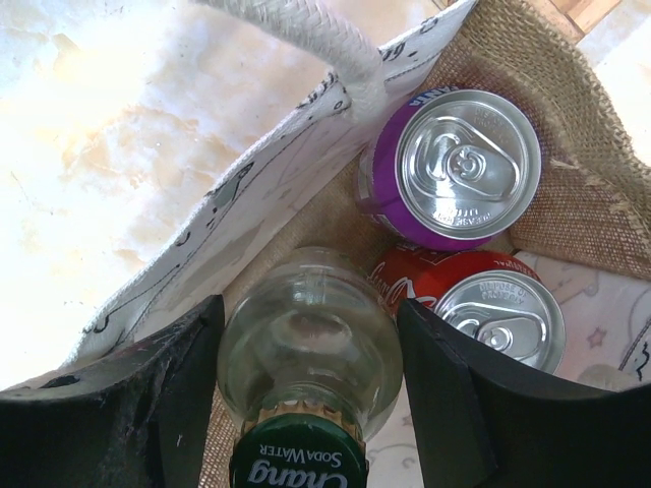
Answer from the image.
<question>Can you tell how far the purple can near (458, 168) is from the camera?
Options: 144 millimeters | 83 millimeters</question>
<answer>144 millimeters</answer>
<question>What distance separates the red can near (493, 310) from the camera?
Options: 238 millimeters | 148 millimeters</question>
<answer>148 millimeters</answer>
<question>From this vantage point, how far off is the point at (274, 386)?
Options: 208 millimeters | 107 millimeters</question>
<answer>107 millimeters</answer>
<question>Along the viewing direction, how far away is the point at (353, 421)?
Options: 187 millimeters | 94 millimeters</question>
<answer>94 millimeters</answer>
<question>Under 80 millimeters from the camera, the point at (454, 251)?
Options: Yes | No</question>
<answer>No</answer>
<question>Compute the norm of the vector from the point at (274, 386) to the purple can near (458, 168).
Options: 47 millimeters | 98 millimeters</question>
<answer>98 millimeters</answer>
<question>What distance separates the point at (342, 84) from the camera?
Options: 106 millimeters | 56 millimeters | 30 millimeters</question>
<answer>106 millimeters</answer>
